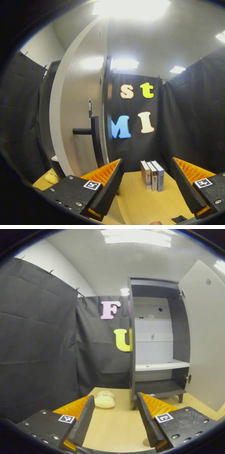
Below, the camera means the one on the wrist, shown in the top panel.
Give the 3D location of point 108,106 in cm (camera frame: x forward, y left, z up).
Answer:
(47.6, 1.9, 2.9)

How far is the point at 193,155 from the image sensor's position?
2.002 feet

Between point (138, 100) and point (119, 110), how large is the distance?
288 millimetres

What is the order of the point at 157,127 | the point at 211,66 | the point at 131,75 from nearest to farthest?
the point at 211,66 < the point at 157,127 < the point at 131,75

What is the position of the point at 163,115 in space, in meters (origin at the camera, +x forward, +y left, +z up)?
(1.116, -0.632, -0.046)

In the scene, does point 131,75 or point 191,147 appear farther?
point 131,75

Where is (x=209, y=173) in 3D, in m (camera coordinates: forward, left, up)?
(0.048, -0.095, -0.079)

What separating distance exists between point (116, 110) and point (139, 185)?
36.91 inches

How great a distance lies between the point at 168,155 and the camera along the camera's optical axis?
2.995ft

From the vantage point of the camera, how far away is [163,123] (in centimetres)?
109.7

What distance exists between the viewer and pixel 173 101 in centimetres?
104.3

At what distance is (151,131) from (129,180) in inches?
27.74

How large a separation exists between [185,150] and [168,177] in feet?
1.26

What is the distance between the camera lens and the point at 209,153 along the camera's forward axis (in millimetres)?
427

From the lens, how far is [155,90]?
4.281ft

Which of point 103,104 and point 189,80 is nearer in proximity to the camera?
point 103,104

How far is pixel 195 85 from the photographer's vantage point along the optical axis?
648 millimetres

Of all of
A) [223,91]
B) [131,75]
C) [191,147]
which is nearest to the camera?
[223,91]

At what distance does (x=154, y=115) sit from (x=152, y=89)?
1.442 feet

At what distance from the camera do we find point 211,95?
1.535 ft

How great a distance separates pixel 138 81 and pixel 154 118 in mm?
639

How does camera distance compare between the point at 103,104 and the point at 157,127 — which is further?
the point at 157,127

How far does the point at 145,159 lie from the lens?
1008 mm
